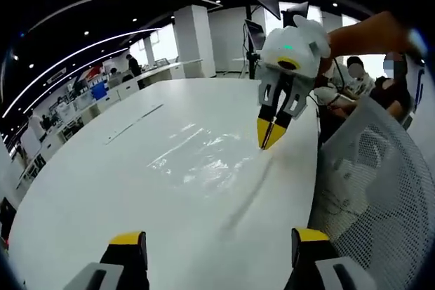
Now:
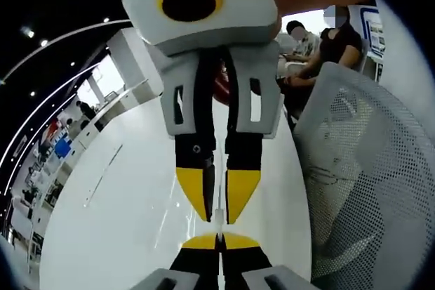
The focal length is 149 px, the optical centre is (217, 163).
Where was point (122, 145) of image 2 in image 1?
[162, 104]
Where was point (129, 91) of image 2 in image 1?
[180, 64]
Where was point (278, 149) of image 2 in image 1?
[302, 164]
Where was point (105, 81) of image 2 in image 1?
[160, 47]
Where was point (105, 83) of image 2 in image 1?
[160, 49]
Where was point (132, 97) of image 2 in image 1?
[181, 70]
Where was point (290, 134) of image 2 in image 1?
[317, 156]
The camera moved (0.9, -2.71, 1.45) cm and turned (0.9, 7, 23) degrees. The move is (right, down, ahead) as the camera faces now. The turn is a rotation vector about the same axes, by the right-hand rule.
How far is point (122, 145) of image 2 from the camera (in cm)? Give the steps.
Same point in image 1: (162, 104)
Lens distortion: too large to triangulate
Depth by eye ≈ 51.7 cm
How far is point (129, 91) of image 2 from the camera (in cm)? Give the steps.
Same point in image 1: (180, 64)
Lens distortion: too large to triangulate
Depth by eye ≈ 264.4 cm
